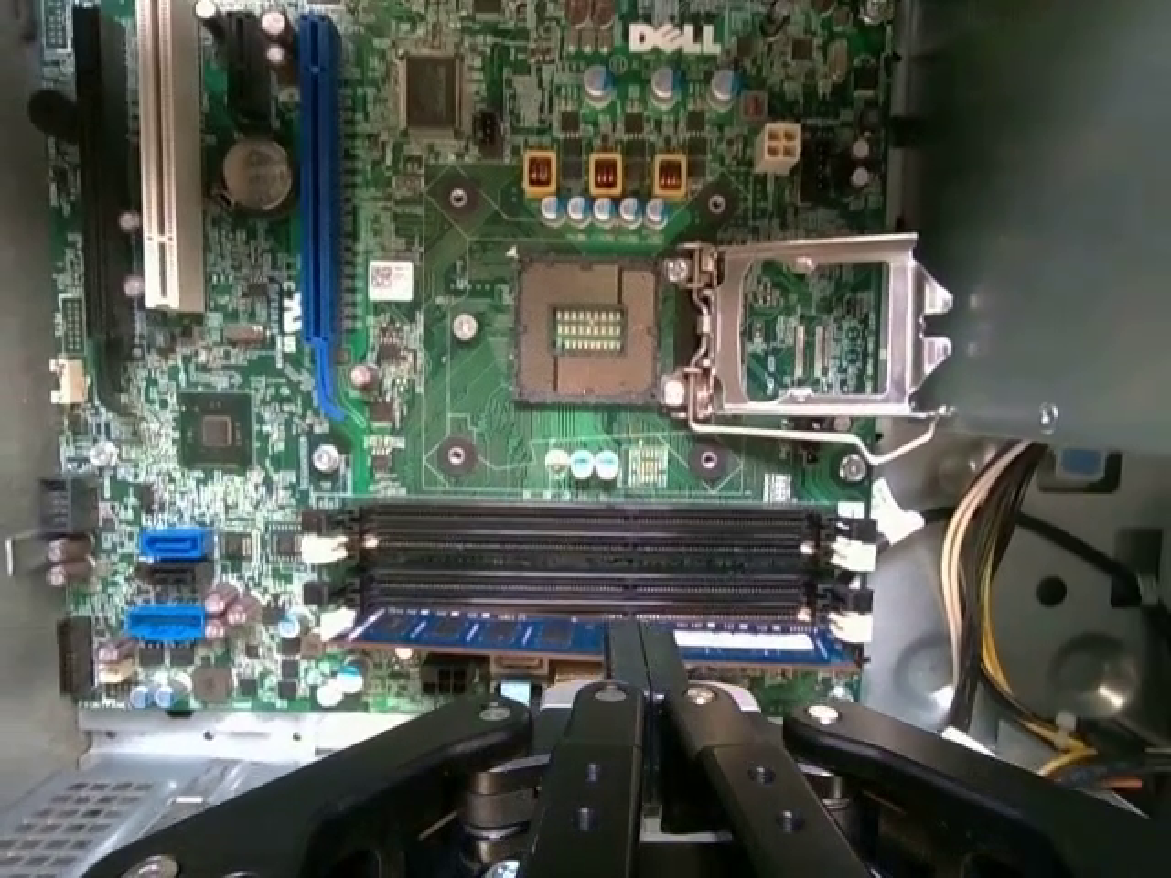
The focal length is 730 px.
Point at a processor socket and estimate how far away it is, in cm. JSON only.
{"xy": [586, 328], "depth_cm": 21.2}
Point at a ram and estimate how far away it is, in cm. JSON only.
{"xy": [513, 633], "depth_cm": 20.1}
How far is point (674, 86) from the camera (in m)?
0.20
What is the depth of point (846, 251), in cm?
19.4
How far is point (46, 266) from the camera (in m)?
0.21
